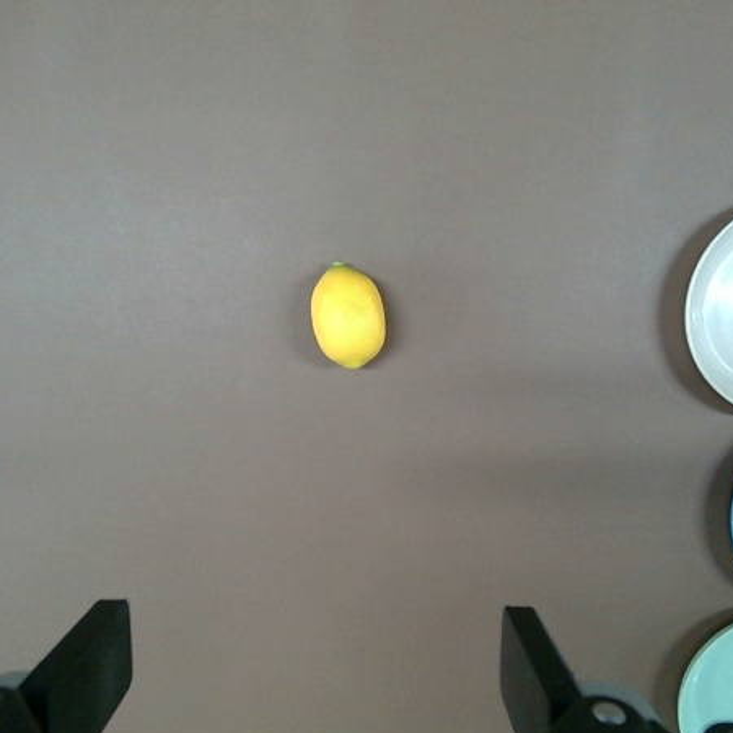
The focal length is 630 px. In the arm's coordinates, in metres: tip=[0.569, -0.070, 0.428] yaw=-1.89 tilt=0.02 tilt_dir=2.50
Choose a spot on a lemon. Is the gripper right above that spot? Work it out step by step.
Lemon: at (346, 297)
Where the gripper would land: (349, 416)
Offset right in the image ≈ 0.000 m
Offset up in the image ≈ 0.108 m
Image right, in the arm's axes = (cos(yaw), sin(yaw)) = (cos(-1.89), sin(-1.89)) = (-0.314, -0.949)
Image up, in the arm's axes = (-sin(yaw), cos(yaw)) = (0.949, -0.314)
Move = offset right * image right + offset up * image up = 0.000 * (-0.314, -0.949) + 0.108 * (0.949, -0.314) = (0.102, -0.034) m
New position = tip + move = (0.569, -0.070) + (0.102, -0.034) = (0.671, -0.104) m
Distance to move = sqrt(0.102^2 + (-0.034)^2) = 0.108 m
Lined up (within 0.02 m)? 0.108 >= 0.02, so no
